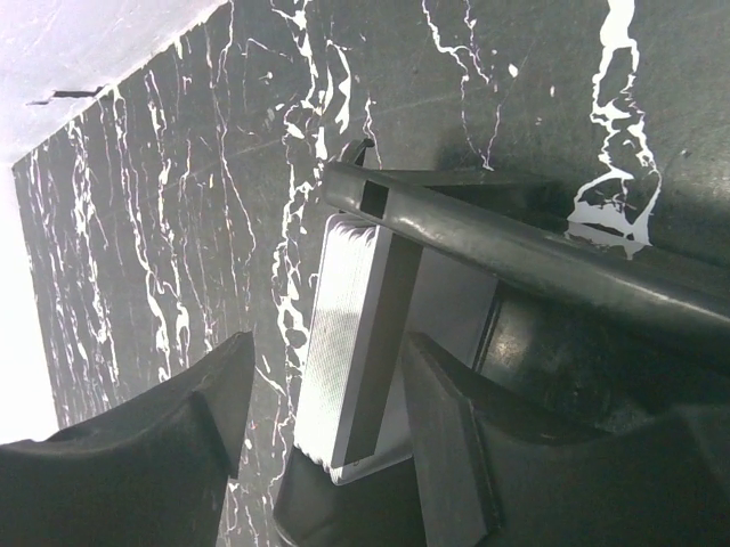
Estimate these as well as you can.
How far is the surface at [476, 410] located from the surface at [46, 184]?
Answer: ~23.8 inches
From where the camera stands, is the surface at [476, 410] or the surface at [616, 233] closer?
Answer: the surface at [476, 410]
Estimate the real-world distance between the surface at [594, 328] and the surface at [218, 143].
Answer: ~8.8 inches
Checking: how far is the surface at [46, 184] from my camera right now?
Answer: ~21.1 inches
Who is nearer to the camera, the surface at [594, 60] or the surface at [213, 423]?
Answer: the surface at [213, 423]
